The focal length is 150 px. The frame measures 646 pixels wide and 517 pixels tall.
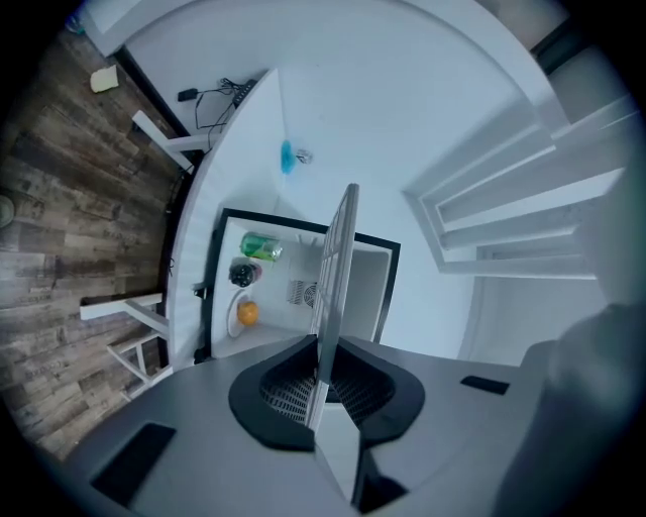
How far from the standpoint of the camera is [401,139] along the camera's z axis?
0.573 metres

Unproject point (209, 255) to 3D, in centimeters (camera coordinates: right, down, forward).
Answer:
(-28.8, -0.9, 33.5)

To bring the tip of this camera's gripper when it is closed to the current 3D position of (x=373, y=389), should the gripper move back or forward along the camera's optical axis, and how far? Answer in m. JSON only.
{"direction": "back", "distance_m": 0.051}

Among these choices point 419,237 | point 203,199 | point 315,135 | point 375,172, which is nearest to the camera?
point 203,199

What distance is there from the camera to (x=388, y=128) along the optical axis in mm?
531

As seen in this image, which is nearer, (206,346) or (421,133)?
(206,346)

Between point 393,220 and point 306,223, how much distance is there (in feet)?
2.700

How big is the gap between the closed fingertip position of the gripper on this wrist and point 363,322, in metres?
0.353

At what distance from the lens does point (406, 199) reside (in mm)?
993

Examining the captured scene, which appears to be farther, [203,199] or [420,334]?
[420,334]

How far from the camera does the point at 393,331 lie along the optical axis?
91.6 centimetres

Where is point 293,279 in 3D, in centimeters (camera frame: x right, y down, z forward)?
(-10.9, 7.2, 55.0)

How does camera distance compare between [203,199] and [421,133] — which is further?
[421,133]

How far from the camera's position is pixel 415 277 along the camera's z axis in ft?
3.156

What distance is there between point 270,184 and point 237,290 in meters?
0.480

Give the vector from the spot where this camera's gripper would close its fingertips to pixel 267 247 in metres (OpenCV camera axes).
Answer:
(-0.157, -0.085, 0.289)

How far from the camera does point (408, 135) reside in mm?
538

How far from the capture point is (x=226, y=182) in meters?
0.331

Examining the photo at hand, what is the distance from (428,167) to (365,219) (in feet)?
1.629

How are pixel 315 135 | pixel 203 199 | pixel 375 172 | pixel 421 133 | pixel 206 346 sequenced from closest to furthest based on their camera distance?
pixel 203 199
pixel 206 346
pixel 421 133
pixel 315 135
pixel 375 172

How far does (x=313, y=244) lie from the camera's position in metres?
0.480

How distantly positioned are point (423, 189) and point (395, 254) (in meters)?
0.907

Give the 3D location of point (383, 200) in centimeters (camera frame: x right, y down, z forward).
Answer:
(40.9, -40.5, 96.1)

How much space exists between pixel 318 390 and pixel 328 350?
0.035 metres

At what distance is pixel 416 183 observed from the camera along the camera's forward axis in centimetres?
87.2

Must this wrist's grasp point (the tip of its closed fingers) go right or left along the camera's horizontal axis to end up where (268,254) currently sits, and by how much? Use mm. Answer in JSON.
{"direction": "left", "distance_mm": 155}

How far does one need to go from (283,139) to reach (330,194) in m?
0.399
